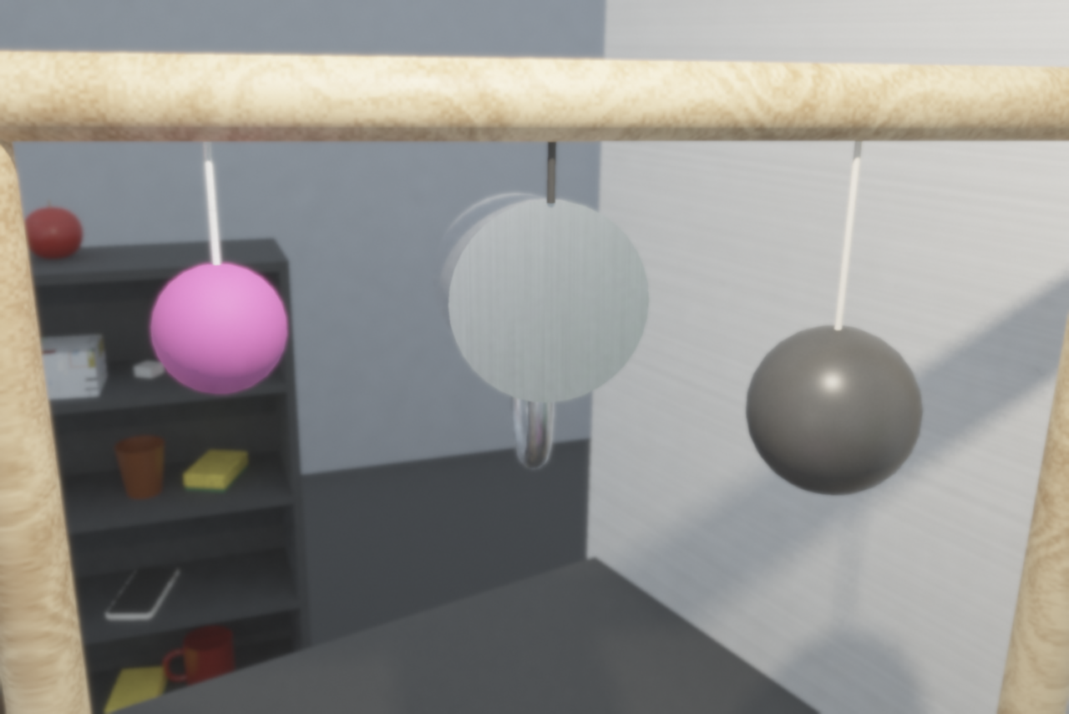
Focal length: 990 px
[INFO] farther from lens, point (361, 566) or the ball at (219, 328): point (361, 566)
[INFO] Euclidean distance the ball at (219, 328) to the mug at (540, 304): 10.6 cm
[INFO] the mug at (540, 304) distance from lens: 34.2 cm
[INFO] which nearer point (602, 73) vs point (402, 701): point (602, 73)
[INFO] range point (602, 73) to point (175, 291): 15.1 cm
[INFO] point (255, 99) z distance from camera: 29.7 cm
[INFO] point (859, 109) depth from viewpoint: 33.3 cm
